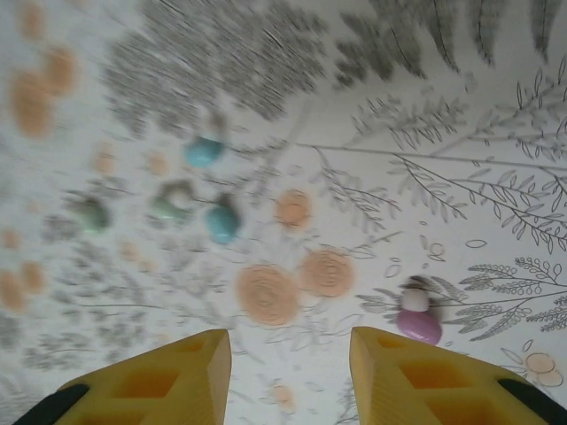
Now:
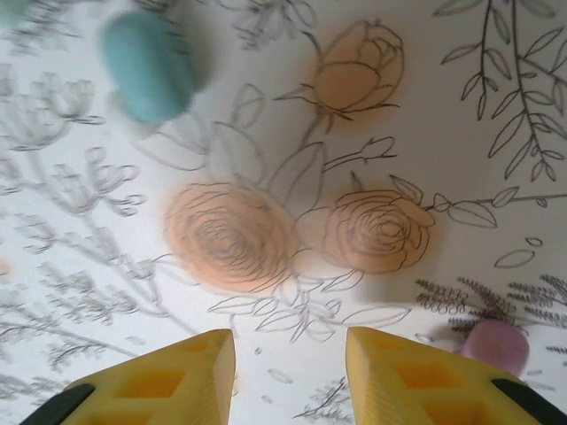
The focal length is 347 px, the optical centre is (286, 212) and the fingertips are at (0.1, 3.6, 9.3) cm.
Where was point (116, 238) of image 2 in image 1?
[216, 307]
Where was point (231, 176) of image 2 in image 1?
[259, 261]
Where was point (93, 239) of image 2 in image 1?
[206, 310]
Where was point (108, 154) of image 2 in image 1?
[210, 264]
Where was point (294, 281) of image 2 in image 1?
[301, 311]
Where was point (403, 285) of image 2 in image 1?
[351, 300]
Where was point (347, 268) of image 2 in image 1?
[321, 296]
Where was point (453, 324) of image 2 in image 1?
[387, 318]
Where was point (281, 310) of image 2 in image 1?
[300, 332]
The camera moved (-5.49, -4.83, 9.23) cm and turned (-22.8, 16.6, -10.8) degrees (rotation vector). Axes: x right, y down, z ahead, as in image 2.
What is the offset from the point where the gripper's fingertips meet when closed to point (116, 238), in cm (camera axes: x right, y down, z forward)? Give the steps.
Same point in image 1: (216, 307)
Lens distortion: small
Corrected for the turn = (216, 307) rotated by (22.8, -16.6, 10.8) degrees = (99, 142)
Parallax in y = 142 - 238 = -96 px
Pixels from centre = 142 - 212 = -70 px
Depth = (focal length × move down - pixels from centre × move ahead) / parallax = (347 × (-4.83) - (-70) × 9.23) / (-96) = (-1676.01 - (-646.1)) / (-96) = -1029.91 / (-96) = 10.7 cm
Right of the camera = (x - centre x) × depth / focal length = (116 - 286) × 10.7 / 347 = -5.2 cm
Down from the camera = (y - centre y) × depth / focal length = (238 - 212) × 10.7 / 347 = 0.8 cm
From the fingertips = (right, down, depth) - fingertips = (-5.2, 0.8, 10.7) - (0.1, 3.6, 9.3) = (-5.3, -2.8, 1.4) cm
Between the fingers? no
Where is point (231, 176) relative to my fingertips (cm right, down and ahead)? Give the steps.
Same point in image 1: (259, 261)
Lens distortion: small
Corrected for the turn = (259, 261) rotated by (22.8, -16.6, 10.8) degrees = (153, 102)
Parallax in x = 153 - 231 = -78 px
Pixels from centre = 153 - 286 = -133 px
Depth = (focal length × move right - pixels from centre × move ahead) / parallax = (347 × (-5.49) - (-133) × 9.23) / (-78) = (-1905.03 - (-1227.59)) / (-78) = -677.44 / (-78) = 8.7 cm
Right of the camera = (x - centre x) × depth / focal length = (231 - 286) × 8.7 / 347 = -1.4 cm
Down from the camera = (y - centre y) × depth / focal length = (176 - 212) × 8.7 / 347 = -0.9 cm
From the fingertips = (right, down, depth) - fingertips = (-1.4, -0.9, 8.7) - (0.1, 3.6, 9.3) = (-1.5, -4.5, -0.6) cm
Between the fingers? no
